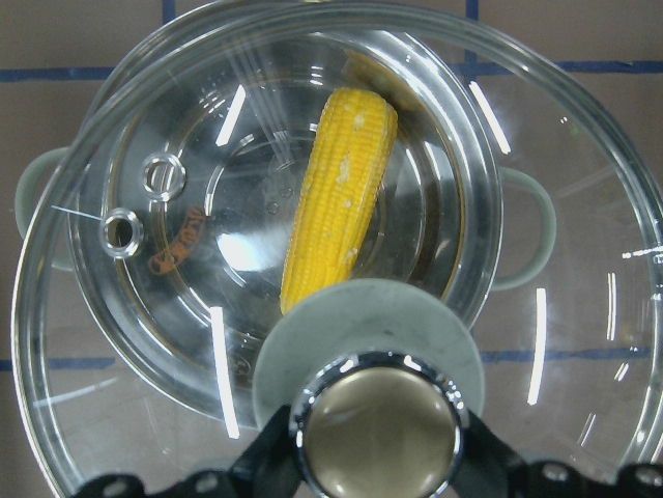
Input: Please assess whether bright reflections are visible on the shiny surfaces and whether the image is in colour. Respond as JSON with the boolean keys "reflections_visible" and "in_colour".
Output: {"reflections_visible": true, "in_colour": true}
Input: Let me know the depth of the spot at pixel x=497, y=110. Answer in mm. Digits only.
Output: 390
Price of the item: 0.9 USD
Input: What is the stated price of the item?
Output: 0.9 USD
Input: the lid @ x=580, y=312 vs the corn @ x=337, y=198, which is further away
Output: lid
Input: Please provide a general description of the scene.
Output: A transparent lid with a round knob is seen from above, held over a shiny metal pot with pale handles. A yellow ear of corn is visible through the lid. The surface beneath is brownish and marked with lines of blue tape.
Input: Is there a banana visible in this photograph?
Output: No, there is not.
